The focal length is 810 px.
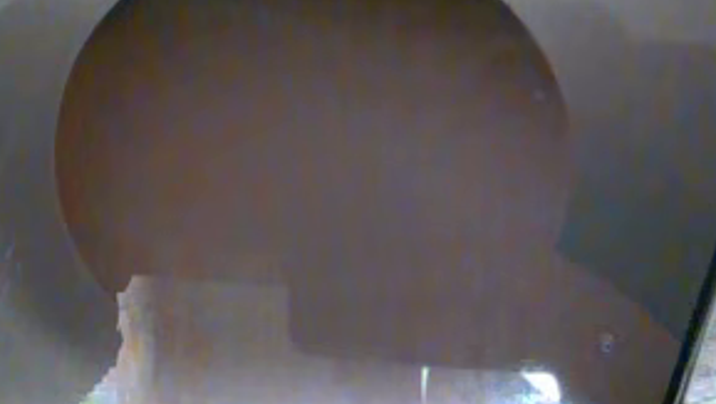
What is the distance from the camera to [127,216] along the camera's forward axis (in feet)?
0.261

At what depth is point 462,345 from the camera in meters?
0.088

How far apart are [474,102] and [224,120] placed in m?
0.024

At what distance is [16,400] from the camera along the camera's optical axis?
3.52 inches

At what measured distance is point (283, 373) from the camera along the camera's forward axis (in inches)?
3.50

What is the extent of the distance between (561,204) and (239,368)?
3.8 centimetres

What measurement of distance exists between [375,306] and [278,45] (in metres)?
0.030

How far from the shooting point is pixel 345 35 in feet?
0.237

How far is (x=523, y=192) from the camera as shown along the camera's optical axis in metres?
0.080

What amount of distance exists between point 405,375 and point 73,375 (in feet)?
0.120

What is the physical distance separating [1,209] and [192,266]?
0.79 inches

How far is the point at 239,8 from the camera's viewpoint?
7.0cm

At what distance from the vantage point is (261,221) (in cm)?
8.0

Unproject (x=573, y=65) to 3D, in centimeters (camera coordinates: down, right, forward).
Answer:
(-1.3, 2.0, 7.5)

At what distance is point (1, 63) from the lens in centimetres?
7.2

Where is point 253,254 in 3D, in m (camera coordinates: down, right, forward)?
(0.005, -0.011, 0.082)

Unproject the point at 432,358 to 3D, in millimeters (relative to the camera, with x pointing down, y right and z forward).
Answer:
(17, 8, 89)
